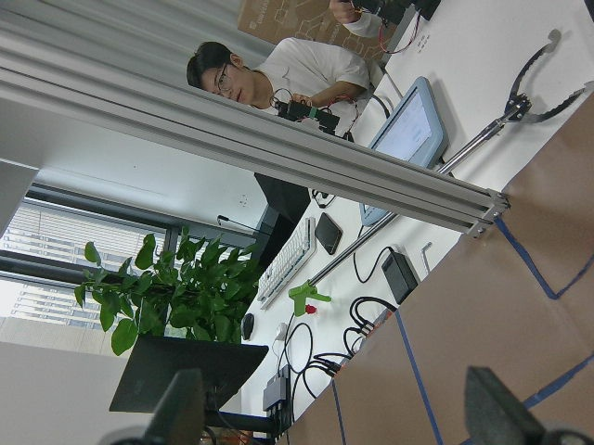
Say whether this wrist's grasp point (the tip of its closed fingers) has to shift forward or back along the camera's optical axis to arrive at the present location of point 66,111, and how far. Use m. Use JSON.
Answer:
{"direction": "forward", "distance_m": 0.248}

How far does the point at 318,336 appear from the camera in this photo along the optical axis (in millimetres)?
1138

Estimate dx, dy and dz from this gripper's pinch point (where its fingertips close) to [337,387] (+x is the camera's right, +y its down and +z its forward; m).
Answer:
(0.064, 0.268, 0.692)

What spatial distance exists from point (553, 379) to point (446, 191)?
9.28 inches

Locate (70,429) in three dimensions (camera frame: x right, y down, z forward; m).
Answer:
(-1.158, 1.050, 2.171)

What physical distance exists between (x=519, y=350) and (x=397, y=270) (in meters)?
0.348

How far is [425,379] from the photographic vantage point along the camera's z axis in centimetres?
63.1

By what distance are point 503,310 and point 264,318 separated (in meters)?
1.123

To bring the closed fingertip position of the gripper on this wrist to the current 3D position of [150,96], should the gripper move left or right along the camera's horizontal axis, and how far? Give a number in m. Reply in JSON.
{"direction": "left", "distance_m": 0.155}

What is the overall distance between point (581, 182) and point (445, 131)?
1.211 ft

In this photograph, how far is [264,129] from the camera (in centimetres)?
45.0

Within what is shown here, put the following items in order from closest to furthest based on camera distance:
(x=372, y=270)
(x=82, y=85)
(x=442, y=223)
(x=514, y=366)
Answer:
(x=82, y=85) < (x=514, y=366) < (x=442, y=223) < (x=372, y=270)

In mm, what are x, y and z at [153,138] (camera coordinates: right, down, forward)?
(-148, -86, 441)

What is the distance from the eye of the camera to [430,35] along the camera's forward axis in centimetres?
98.6

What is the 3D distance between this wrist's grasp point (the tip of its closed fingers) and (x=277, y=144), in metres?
0.336

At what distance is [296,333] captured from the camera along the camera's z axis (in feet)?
4.176

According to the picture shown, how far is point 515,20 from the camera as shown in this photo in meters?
0.740

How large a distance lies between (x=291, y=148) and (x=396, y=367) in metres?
0.423

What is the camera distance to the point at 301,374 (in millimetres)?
1075

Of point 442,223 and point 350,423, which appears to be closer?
point 442,223

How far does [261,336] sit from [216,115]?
1228 millimetres

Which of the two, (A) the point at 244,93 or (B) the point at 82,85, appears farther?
(A) the point at 244,93

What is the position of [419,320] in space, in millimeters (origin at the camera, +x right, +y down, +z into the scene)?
(187, 153, 673)

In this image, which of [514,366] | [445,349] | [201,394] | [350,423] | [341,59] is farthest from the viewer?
[341,59]

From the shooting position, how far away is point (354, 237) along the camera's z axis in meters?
1.086

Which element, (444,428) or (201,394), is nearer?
(201,394)

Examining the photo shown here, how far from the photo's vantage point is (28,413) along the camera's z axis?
2156 millimetres
